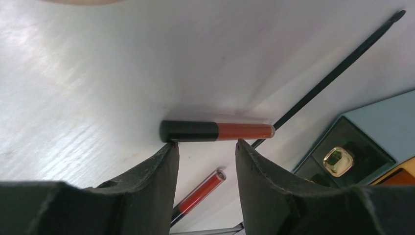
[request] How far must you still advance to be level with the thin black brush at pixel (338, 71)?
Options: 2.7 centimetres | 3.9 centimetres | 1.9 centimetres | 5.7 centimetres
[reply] 5.7 centimetres
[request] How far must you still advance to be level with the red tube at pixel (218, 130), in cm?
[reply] 0.6 centimetres
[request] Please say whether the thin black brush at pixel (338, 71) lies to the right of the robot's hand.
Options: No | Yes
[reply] Yes
